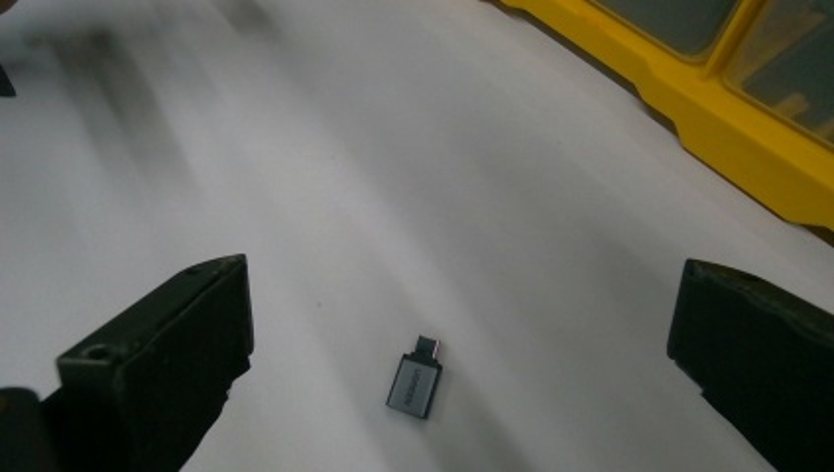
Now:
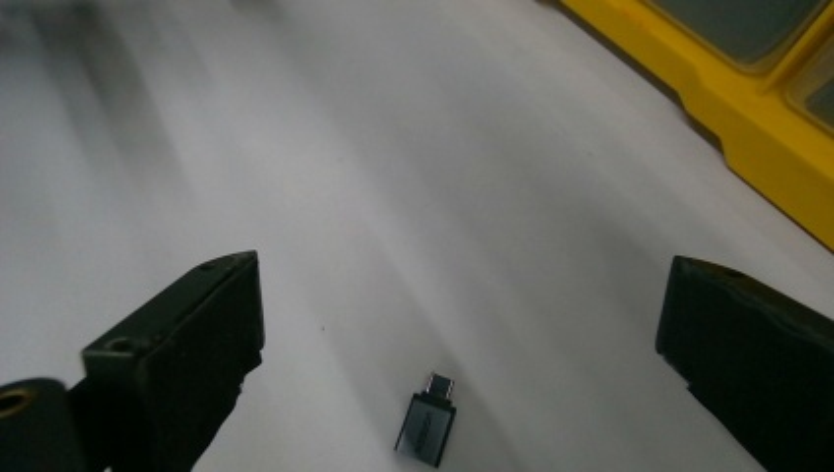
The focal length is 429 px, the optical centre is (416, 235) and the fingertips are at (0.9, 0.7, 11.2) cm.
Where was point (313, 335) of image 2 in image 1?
[309, 309]
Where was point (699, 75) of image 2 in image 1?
[650, 67]
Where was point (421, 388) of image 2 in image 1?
[409, 349]
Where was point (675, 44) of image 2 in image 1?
[627, 40]
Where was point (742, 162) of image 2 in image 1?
[695, 141]
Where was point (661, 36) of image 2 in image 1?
[615, 34]
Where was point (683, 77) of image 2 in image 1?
[637, 70]
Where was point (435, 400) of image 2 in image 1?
[423, 358]
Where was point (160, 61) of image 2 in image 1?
[169, 79]
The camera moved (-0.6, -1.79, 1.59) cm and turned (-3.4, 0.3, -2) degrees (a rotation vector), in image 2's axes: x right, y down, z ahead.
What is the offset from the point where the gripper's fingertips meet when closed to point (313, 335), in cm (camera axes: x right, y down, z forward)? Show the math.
Same point in image 1: (309, 309)
Lens distortion: small
Corrected for the turn = (309, 309) rotated by (3.4, -0.3, 2) degrees = (305, 279)
Disparity in y = 279 - 335 = -56 px
Pixels from centre = 279 - 235 = 44 px
Depth = (focal length * move down - pixels from centre * move ahead) / disparity = (429 * (-1.79) - 44 * 1.59) / (-56) = (-767.91 - 69.96) / (-56) = -837.87 / (-56) = 15.0 cm
Right of the camera = (x - centre x) * depth / focal length = (313 - 416) * 15.0 / 429 = -3.6 cm
Down from the camera = (y - centre y) * depth / focal length = (335 - 235) * 15.0 / 429 = 3.5 cm
Offset = (right, down, depth) - fingertips = (-3.6, 3.5, 15.0) - (0.9, 0.7, 11.2) = (-4.5, 2.8, 3.8) cm
Between the fingers? no
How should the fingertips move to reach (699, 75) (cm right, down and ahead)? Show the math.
Same point in image 1: (650, 67)
Lens distortion: small
Corrected for the turn = (650, 67) rotated by (3.4, -0.3, 2) degrees = (659, 46)
Disparity in x = 659 - 699 = -40 px
Pixels from centre = 659 - 416 = 243 px
Depth = (focal length * move right - pixels from centre * move ahead) / disparity = (429 * (-0.6) - 243 * 1.59) / (-40) = (-257.4 - 386.37) / (-40) = -643.77 / (-40) = 16.1 cm
Right of the camera = (x - centre x) * depth / focal length = (699 - 416) * 16.1 / 429 = 10.6 cm
Down from the camera = (y - centre y) * depth / focal length = (75 - 235) * 16.1 / 429 = -6.0 cm
Offset = (right, down, depth) - fingertips = (10.6, -6.0, 16.1) - (0.9, 0.7, 11.2) = (9.7, -6.7, 4.9) cm
Between the fingers? no
